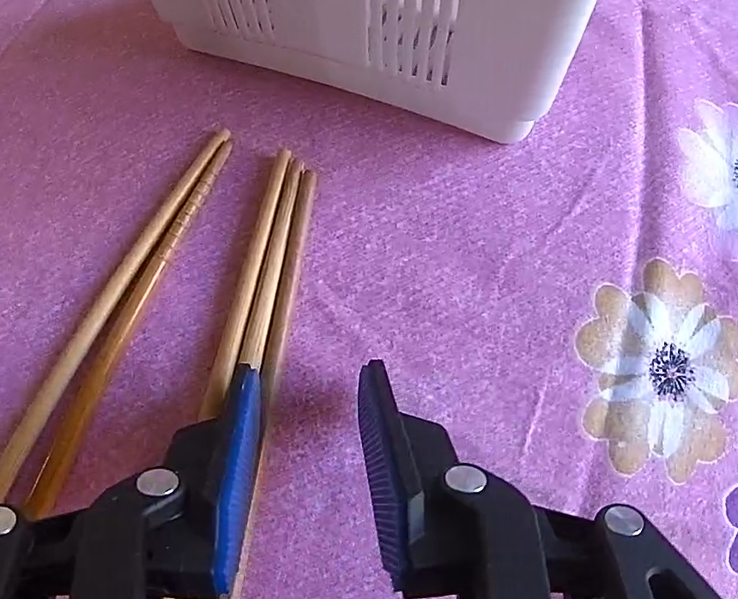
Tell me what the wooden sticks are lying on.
a pinkish-purple cloth

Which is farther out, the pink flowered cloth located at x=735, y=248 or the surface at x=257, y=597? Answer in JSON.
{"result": "pink flowered cloth located at x=735, y=248"}

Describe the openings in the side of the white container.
narrow vertical slots

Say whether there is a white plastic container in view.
Yes, there is a white plastic container at the top.

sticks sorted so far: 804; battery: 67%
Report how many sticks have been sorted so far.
So far, 804 sticks have been sorted.

